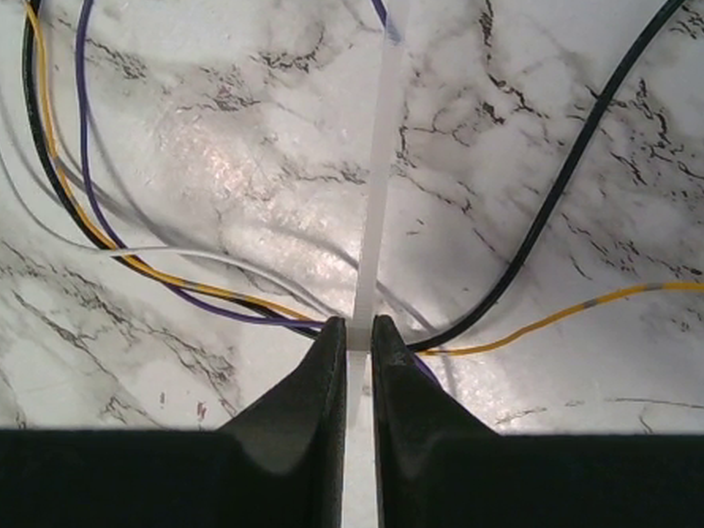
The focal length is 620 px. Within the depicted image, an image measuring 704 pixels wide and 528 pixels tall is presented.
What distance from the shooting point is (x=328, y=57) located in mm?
157

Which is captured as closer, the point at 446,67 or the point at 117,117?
the point at 446,67

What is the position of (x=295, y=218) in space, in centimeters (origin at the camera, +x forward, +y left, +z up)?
(17.4, 1.6, 1.3)

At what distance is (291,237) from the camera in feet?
0.577

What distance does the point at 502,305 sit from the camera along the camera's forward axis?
162 millimetres

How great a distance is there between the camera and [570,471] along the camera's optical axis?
0.106 ft

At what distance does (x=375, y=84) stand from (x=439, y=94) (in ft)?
0.053

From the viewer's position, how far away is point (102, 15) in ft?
0.570

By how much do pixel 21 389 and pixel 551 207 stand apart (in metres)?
0.198

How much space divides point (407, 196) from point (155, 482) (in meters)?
0.134

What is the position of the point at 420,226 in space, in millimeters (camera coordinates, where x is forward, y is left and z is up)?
(163, -18, 10)

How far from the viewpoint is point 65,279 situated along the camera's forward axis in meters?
0.208

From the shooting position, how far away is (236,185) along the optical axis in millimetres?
177

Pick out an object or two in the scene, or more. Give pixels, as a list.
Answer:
- pale zip tie (388,155)

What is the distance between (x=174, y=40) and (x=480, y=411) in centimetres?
13.3

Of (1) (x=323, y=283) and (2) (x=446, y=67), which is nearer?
(2) (x=446, y=67)

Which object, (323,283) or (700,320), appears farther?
(323,283)

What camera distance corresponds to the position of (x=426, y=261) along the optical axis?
0.165m
